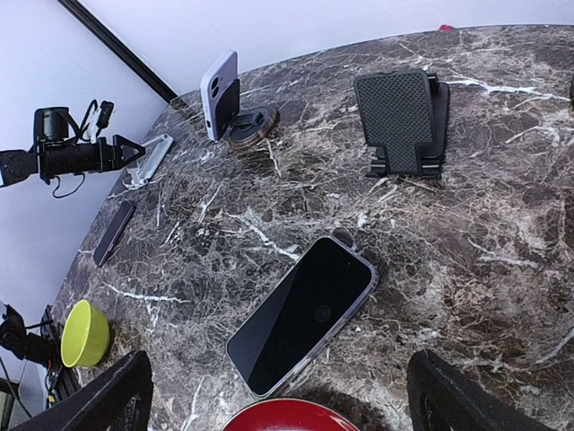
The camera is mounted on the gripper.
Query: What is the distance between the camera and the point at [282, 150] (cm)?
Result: I'd estimate 40 cm.
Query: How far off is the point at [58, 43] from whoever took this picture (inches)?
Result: Roughly 24 in.
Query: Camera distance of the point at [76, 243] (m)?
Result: 0.71 m.
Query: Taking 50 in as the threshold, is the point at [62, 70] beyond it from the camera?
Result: no
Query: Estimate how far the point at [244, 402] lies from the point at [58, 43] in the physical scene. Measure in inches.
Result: I'd say 37 in.
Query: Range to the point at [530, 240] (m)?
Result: 0.18 m.
